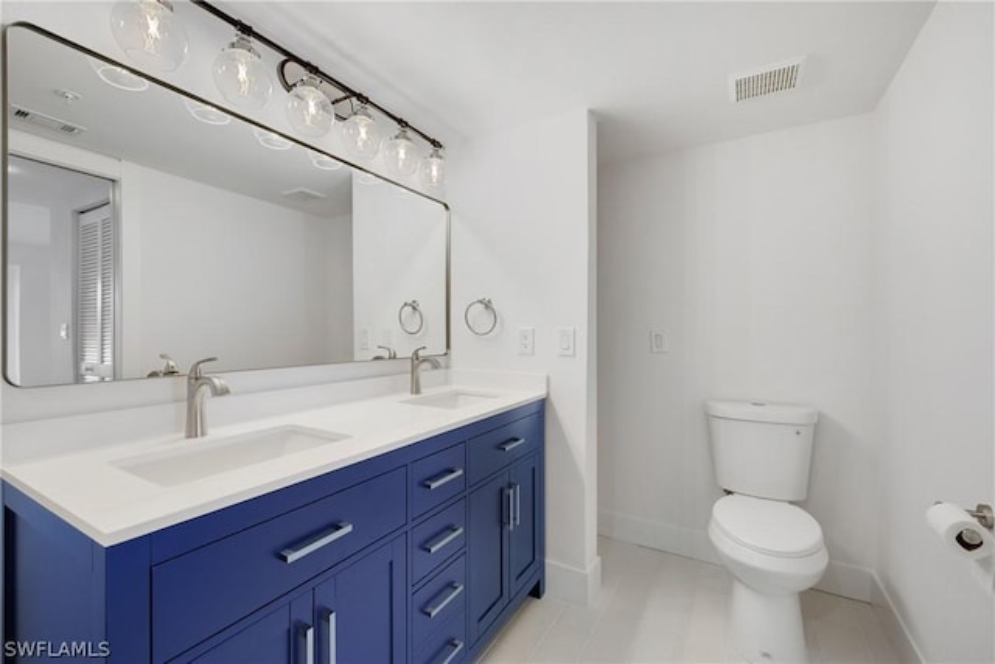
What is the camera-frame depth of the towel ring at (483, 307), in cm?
212.1
